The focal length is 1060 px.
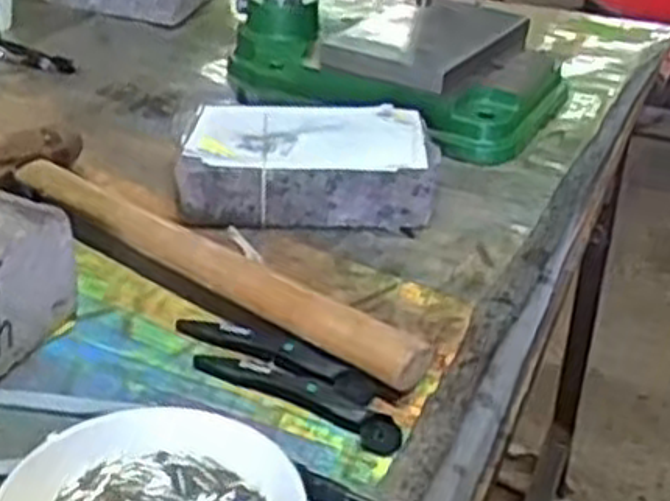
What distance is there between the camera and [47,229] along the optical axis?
0.506m

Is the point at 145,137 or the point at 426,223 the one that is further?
the point at 145,137

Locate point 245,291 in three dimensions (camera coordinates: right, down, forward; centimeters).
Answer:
(-4.6, 2.1, 54.4)

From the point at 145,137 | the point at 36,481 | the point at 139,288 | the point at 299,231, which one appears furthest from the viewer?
the point at 145,137

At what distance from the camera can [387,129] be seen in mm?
648

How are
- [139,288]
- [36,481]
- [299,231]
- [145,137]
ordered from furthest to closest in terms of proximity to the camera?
[145,137]
[299,231]
[139,288]
[36,481]

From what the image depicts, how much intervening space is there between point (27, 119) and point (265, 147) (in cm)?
21.6

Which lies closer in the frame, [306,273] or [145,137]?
[306,273]

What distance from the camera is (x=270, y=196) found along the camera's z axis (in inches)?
24.44

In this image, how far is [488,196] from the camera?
675 millimetres

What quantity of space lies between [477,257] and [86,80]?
1.197 feet

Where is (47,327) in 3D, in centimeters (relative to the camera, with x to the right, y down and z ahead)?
(-14.3, 3.8, 52.8)

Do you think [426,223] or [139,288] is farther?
[426,223]

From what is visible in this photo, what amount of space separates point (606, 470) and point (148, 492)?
0.882 meters

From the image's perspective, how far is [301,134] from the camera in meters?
0.640

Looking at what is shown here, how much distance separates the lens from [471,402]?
49.1 centimetres

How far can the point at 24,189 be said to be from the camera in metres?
0.625

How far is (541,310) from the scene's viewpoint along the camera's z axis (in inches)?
22.42

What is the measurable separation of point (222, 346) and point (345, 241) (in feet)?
0.422

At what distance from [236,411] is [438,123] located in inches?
11.41

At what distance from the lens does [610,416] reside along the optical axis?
1.286 metres

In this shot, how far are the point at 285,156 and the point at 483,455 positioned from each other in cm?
22.4

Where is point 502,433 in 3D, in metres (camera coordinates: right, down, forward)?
(0.080, 0.087, 0.506)
